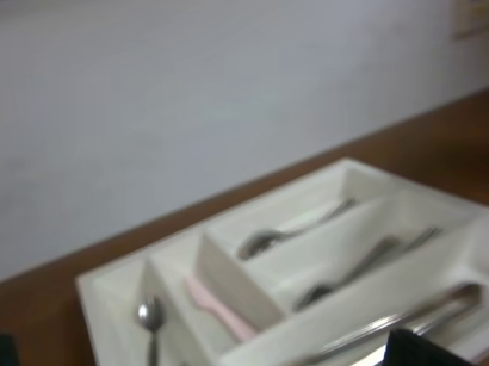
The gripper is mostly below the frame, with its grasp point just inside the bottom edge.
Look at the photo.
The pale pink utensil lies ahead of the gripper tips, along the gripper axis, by 29.0 centimeters.
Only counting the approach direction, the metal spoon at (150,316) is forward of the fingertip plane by 27.6 centimeters.
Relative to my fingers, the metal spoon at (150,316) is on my left.
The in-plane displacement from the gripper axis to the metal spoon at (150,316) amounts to 6.0 centimeters to the left and 22.8 centimeters down.
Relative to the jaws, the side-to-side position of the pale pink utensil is 0.7 centimeters to the right.
